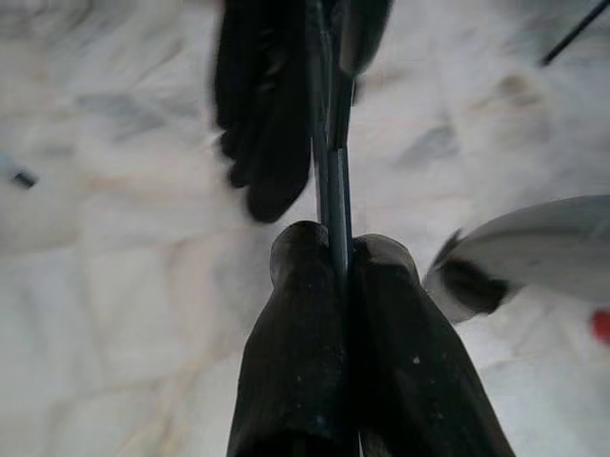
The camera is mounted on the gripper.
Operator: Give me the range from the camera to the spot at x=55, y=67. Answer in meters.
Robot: 0.862 m
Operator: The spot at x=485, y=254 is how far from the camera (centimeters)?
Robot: 39.2 cm
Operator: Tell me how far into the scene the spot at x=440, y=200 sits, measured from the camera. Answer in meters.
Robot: 0.914 m
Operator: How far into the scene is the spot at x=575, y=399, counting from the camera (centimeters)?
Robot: 84.8 cm
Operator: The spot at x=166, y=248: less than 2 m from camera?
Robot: yes
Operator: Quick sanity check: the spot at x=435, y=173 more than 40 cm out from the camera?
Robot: yes
